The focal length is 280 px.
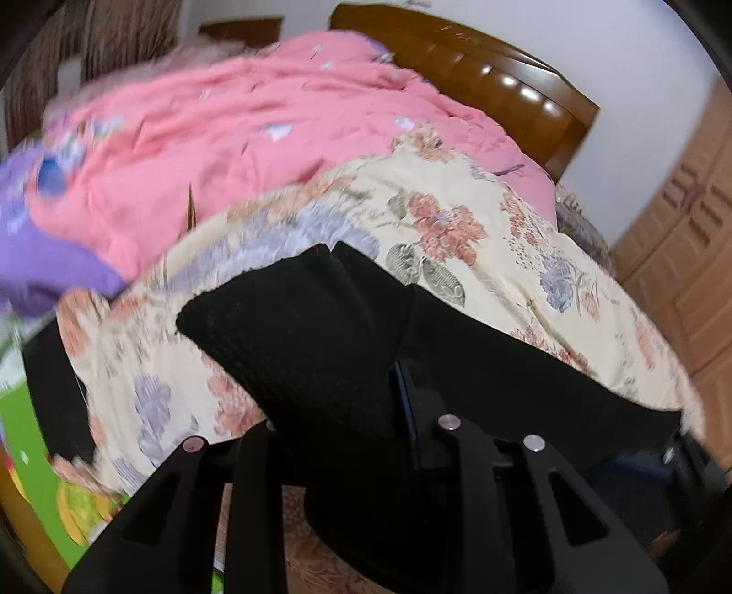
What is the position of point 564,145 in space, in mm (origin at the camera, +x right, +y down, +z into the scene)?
(1122, -887, 1110)

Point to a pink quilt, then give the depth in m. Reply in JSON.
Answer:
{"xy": [256, 137], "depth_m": 0.395}

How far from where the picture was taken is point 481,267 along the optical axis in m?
0.280

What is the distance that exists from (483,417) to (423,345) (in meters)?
0.059

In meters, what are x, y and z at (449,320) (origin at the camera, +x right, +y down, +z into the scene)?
(0.056, 0.012, 0.184)

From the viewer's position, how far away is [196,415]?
0.128 m

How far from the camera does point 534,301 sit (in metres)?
0.280

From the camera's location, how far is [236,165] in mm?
337

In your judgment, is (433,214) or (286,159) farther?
(286,159)

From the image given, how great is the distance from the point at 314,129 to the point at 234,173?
22.1 centimetres

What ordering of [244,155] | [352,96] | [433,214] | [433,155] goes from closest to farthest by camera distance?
[433,214] → [244,155] → [433,155] → [352,96]

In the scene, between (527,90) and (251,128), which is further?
(527,90)

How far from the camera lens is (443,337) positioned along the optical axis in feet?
0.568

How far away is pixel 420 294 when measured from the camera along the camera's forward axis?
188mm

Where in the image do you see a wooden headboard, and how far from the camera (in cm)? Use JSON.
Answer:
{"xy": [494, 78], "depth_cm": 107.6}

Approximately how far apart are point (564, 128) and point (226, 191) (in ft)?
5.487

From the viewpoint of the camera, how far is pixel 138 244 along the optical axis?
0.246m

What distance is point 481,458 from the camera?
0.198 feet

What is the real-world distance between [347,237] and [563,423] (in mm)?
233

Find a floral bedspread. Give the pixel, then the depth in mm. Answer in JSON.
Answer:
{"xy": [458, 220], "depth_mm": 322}

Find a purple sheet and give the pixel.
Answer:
[41,256]
